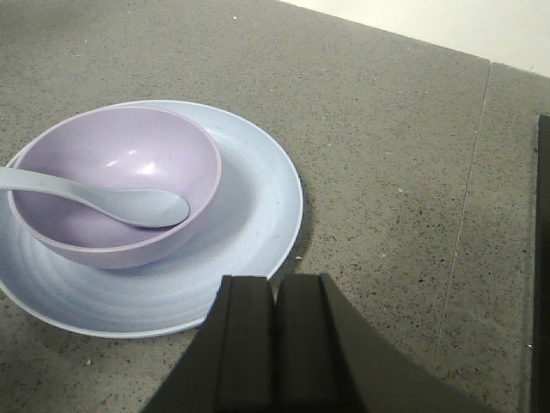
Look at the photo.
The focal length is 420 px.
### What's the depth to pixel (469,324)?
297 mm

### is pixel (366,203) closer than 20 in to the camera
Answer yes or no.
Yes

